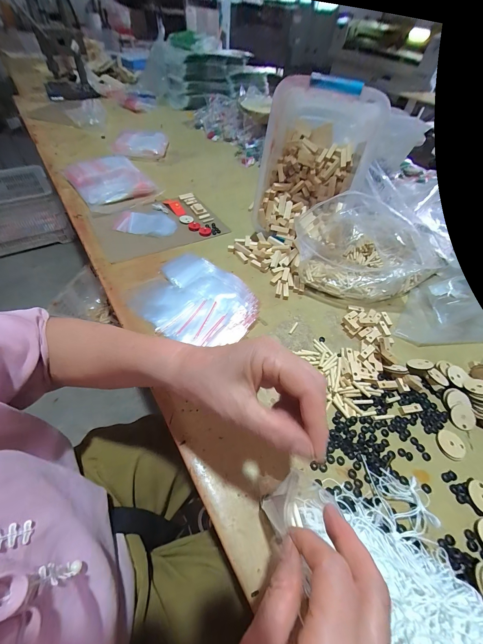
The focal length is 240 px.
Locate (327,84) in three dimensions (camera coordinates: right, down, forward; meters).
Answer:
(0.145, -0.403, 0.415)

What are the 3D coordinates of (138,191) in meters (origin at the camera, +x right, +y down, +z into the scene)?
(-0.290, -0.367, 0.689)

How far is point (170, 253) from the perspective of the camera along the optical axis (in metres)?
0.539

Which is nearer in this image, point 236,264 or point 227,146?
point 236,264

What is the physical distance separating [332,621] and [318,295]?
17.50 inches

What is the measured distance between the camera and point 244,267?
0.539 m

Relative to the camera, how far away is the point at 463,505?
29.2 cm

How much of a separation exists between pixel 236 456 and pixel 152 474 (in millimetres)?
186

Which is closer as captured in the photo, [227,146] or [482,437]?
[482,437]

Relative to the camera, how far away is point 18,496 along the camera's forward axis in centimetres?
21.0

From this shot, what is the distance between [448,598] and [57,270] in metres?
1.998

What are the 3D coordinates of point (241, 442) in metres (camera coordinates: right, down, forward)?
(0.000, 0.155, 0.314)

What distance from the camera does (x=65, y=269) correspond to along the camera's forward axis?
5.150 ft

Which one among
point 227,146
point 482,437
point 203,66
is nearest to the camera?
point 482,437

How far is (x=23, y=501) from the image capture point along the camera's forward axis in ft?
0.693

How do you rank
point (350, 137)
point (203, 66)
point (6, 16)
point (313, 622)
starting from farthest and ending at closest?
point (203, 66) → point (6, 16) → point (350, 137) → point (313, 622)

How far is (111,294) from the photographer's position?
450 mm

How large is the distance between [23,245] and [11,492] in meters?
1.844

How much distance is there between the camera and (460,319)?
42.7cm

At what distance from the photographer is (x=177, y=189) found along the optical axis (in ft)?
3.222

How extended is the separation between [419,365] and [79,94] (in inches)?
77.80

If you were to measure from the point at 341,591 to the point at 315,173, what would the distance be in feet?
2.191
